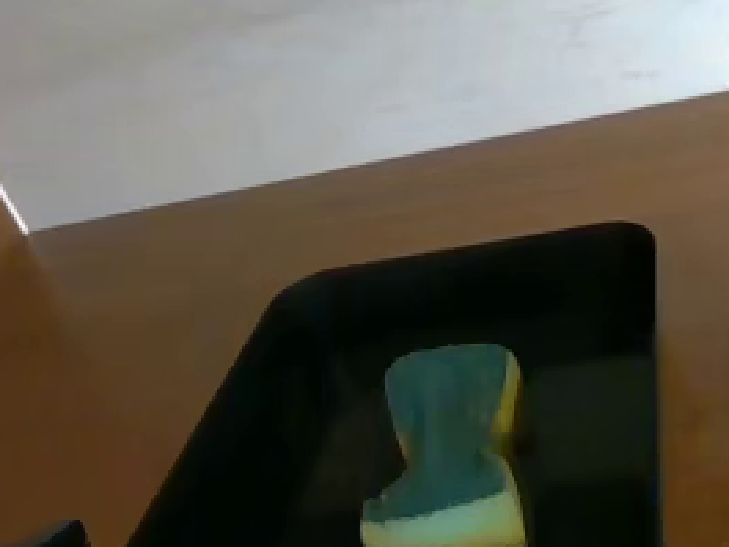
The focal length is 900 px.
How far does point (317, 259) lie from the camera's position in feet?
1.91

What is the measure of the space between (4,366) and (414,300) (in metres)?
0.30

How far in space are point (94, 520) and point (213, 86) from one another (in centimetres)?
36.3

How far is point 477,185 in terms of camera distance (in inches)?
23.20

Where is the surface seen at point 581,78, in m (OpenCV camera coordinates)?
(0.151, -0.137, 0.605)

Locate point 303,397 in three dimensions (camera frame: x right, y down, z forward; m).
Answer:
(-0.026, 0.058, 0.433)

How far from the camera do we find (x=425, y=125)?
2.170ft

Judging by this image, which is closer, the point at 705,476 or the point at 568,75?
the point at 705,476

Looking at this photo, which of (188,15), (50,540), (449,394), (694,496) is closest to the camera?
(50,540)

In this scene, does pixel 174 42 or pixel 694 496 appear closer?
pixel 694 496

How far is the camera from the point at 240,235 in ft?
2.16

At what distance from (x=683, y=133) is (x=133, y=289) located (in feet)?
1.25

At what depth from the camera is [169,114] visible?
72.3 cm

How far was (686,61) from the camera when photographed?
0.57m

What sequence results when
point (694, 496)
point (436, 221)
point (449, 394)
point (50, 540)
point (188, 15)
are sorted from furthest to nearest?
point (188, 15) > point (436, 221) > point (449, 394) > point (694, 496) > point (50, 540)

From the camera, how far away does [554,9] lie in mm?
584

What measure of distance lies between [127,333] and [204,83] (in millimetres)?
211

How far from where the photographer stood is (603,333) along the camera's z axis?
39.8 centimetres

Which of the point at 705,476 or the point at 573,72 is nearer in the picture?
the point at 705,476

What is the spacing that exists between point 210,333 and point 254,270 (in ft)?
0.22

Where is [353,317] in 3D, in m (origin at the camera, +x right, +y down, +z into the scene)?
(-0.003, 0.022, 0.460)

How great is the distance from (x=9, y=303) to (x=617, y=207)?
1.468 ft

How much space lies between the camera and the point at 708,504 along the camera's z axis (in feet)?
0.99
